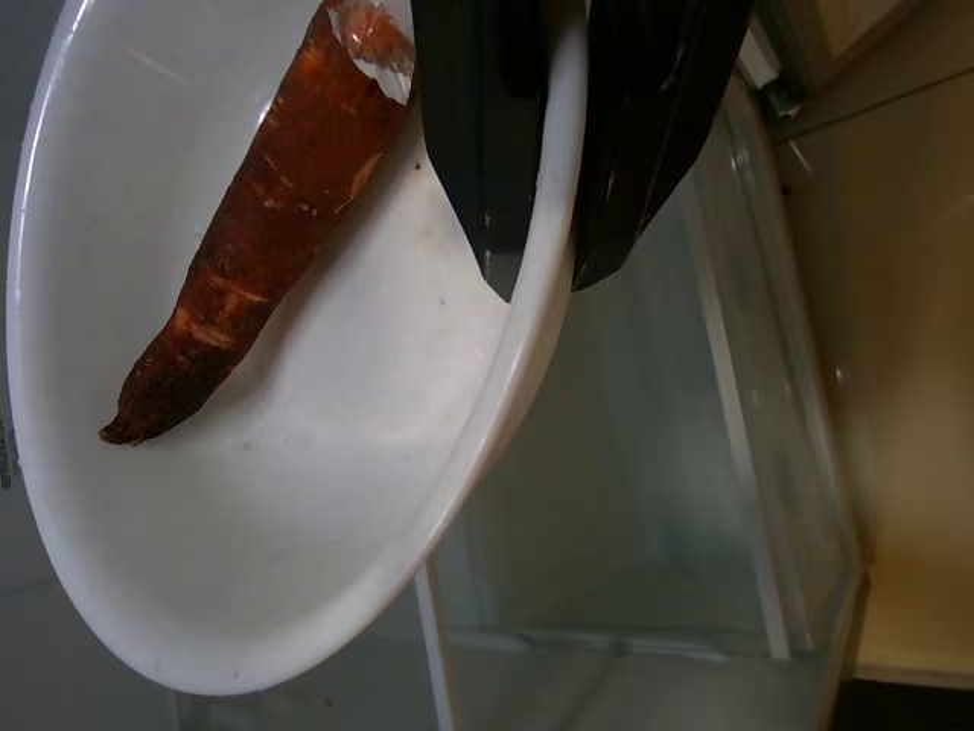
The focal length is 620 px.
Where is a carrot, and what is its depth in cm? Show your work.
Position in the image: (259, 229)
Edges: (218, 210), (313, 259)
Span in pixels = sqrt((313 - 218)**2 + (259 - 210)**2) = 107 px
Actual span ~ 2.1 cm
Depth = focal length * actual span / span in pixels = 620 * 2.1 / 107 = 12.2 cm
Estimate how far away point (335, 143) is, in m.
0.113
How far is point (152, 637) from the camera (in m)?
0.110
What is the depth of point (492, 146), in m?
0.066
